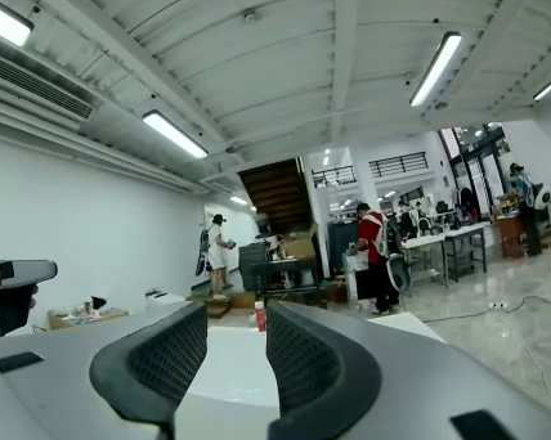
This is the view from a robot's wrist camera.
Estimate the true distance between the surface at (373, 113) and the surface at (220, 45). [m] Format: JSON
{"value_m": 2.54}
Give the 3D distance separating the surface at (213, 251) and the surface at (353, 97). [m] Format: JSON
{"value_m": 3.20}
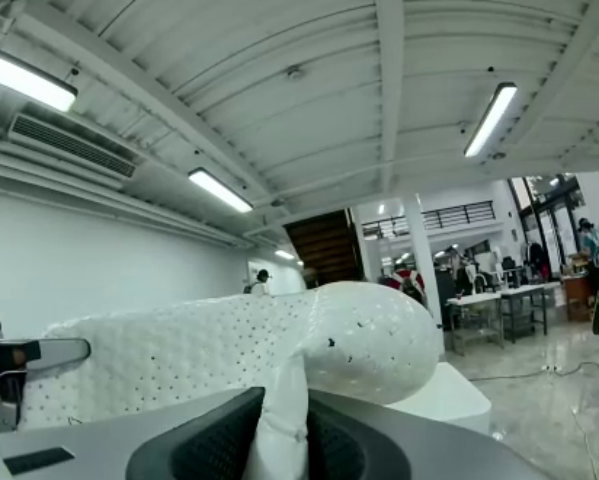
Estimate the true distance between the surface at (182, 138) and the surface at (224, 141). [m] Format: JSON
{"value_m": 0.41}
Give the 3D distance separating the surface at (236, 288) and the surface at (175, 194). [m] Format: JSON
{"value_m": 2.38}
